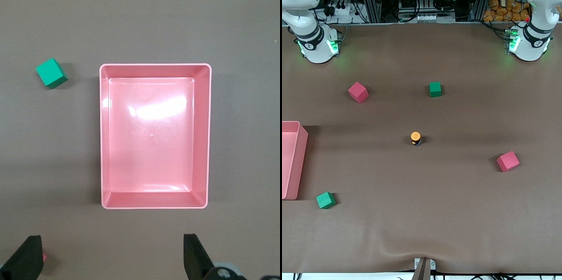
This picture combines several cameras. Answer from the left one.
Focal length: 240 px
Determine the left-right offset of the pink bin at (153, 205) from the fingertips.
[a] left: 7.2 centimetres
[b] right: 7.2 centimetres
b
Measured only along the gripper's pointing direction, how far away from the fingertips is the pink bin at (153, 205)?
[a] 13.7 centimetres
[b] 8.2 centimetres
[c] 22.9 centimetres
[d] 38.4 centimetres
d
